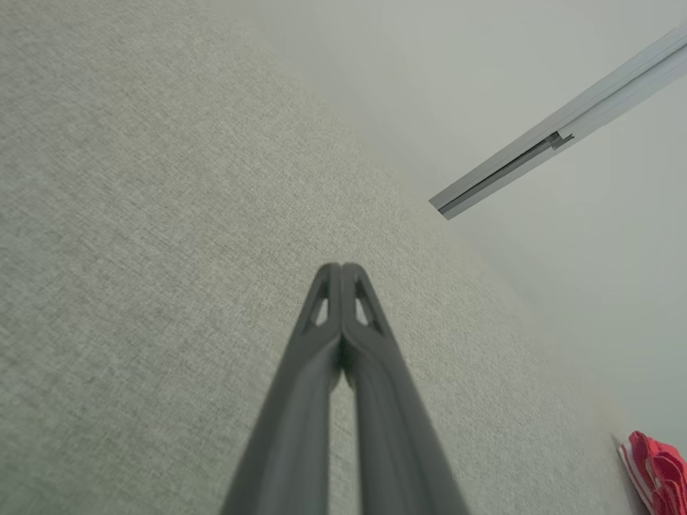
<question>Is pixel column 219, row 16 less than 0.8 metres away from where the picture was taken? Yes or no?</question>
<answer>yes</answer>
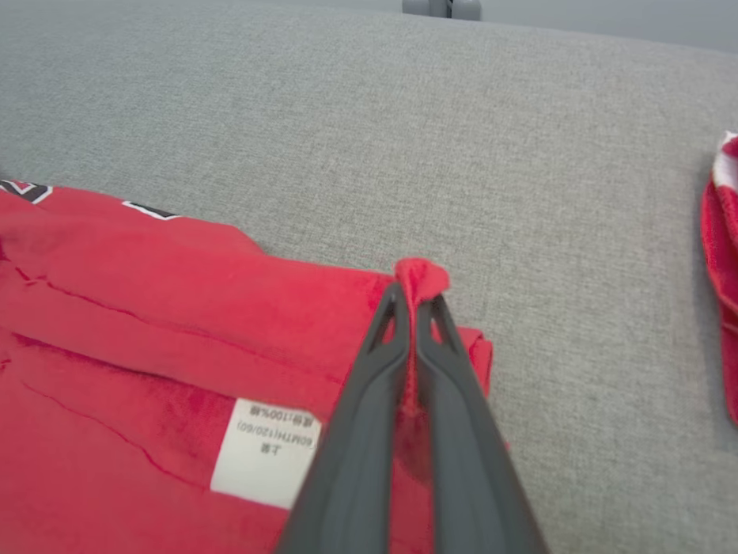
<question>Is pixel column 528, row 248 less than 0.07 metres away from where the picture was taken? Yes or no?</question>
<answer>no</answer>
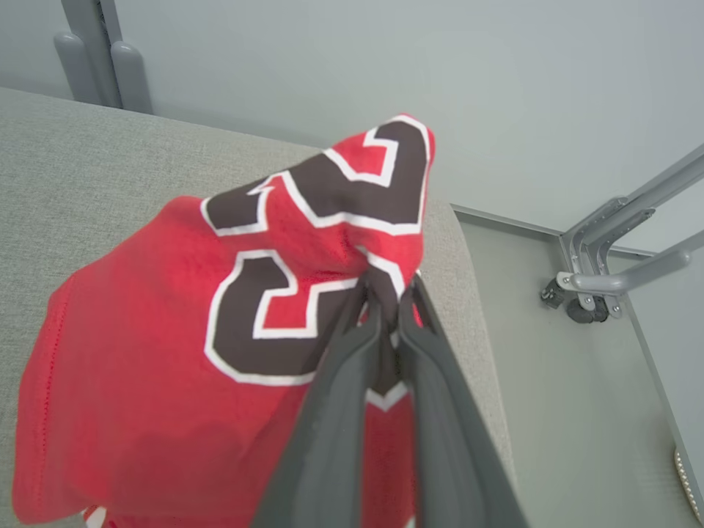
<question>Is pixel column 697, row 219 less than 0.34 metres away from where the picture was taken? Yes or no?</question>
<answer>no</answer>
